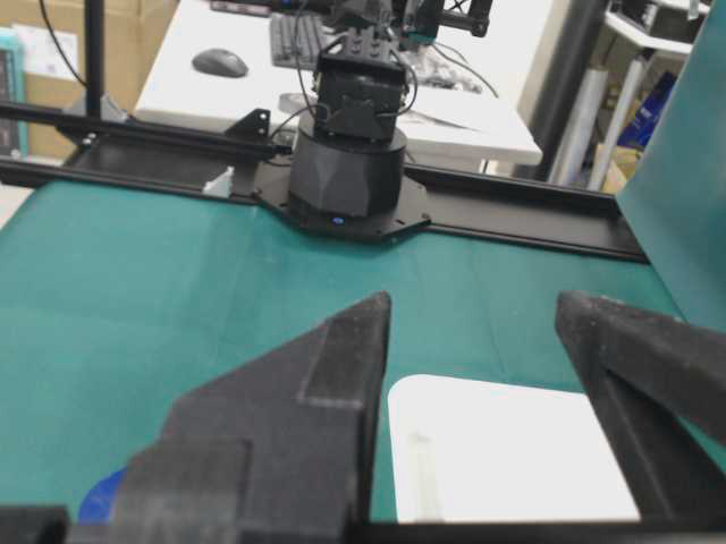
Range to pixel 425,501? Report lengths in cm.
Roughly 49.3 centimetres.
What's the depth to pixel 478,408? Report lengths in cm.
Estimated at 53.9 centimetres.
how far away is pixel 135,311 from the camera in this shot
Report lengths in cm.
It's about 63.3 centimetres away.
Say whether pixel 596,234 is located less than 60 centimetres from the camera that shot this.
No.
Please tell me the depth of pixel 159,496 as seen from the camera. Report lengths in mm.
71 millimetres, roughly.
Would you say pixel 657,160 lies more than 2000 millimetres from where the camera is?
No.
